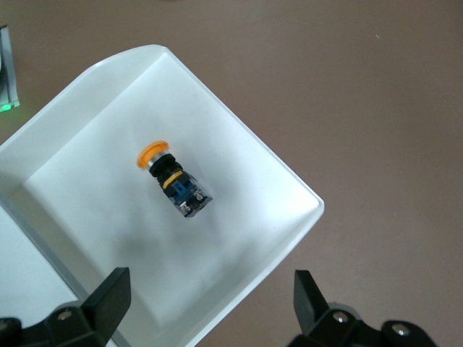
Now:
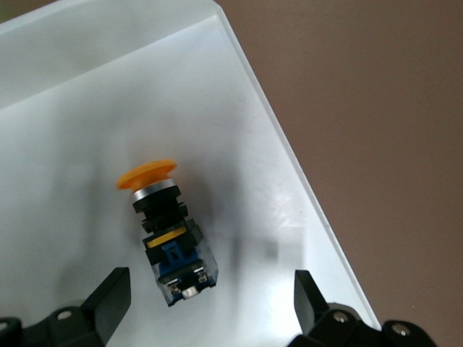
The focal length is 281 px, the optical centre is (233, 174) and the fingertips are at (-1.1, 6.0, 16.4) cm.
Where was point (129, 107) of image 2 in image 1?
[131, 122]
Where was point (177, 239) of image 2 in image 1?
[178, 178]
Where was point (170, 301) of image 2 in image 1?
[185, 214]
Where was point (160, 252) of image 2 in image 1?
[171, 189]
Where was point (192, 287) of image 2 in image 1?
[195, 203]
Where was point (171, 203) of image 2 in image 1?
[169, 162]
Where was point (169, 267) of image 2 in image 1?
[178, 195]
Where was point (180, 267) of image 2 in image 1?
[184, 193]
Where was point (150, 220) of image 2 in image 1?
[160, 175]
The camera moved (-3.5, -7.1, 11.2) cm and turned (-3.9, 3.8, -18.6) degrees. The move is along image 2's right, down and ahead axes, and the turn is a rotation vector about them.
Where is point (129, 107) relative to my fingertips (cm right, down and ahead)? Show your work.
In image 1: (131, 122)
Lens distortion: small
With the camera's turn undone = (131, 122) rotated by (3.9, -3.8, 18.6) degrees = (134, 66)
Disparity in y = 66 − 107 = -41 px
Pixels from centre = 66 − 174 = -108 px
Depth = (focal length × move down − pixels from centre × move ahead) ÷ disparity = (281 × (-7.1) − (-108) × 11.2) ÷ (-41) = (-1995.1 − (-1209.6)) ÷ (-41) = -785.5 ÷ (-41) = 19.2 cm
Right of the camera = (x − centre x) × depth ÷ focal length = (129 − 233) × 19.2 ÷ 281 = -7.1 cm
Down from the camera = (y − centre y) × depth ÷ focal length = (107 − 174) × 19.2 ÷ 281 = -4.6 cm
Offset = (right, down, depth) − fingertips = (-7.1, -4.6, 19.2) − (-1.1, 6.0, 16.4) = (-6.0, -10.6, 2.8) cm
Is that point where the fingertips would close? no
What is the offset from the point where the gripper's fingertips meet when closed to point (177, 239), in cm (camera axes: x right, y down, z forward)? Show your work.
In image 1: (178, 178)
Lens distortion: small
With the camera's turn undone = (178, 178) rotated by (3.9, -3.8, 18.6) degrees = (163, 138)
Disparity in y = 138 − 239 = -101 px
Pixels from centre = 138 − 174 = -36 px
Depth = (focal length × move down − pixels from centre × move ahead) ÷ disparity = (281 × (-7.1) − (-36) × 11.2) ÷ (-101) = (-1995.1 − (-403.2)) ÷ (-101) = -1591.9 ÷ (-101) = 15.8 cm
Right of the camera = (x − centre x) × depth ÷ focal length = (177 − 233) × 15.8 ÷ 281 = -3.1 cm
Down from the camera = (y − centre y) × depth ÷ focal length = (239 − 174) × 15.8 ÷ 281 = 3.7 cm
Offset = (right, down, depth) − fingertips = (-3.1, 3.7, 15.8) − (-1.1, 6.0, 16.4) = (-2.0, -2.3, -0.6) cm
Is that point where the fingertips would close? no
